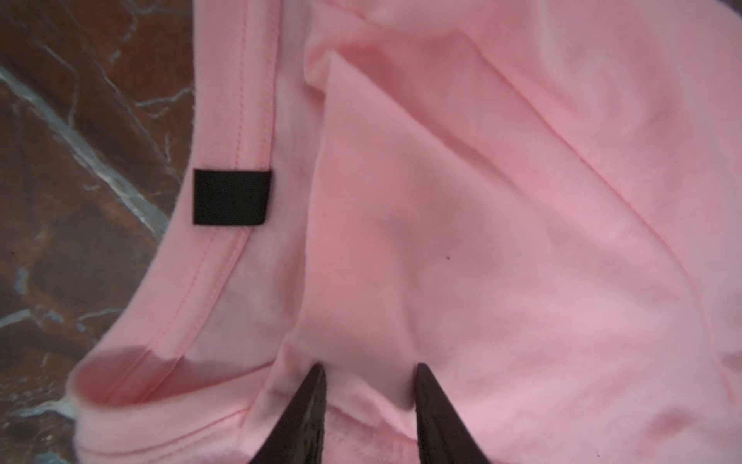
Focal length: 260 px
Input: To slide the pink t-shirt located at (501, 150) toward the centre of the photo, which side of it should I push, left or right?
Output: right
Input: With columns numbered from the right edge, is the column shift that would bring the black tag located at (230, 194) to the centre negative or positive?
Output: negative
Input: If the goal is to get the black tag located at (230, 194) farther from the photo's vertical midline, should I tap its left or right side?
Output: right
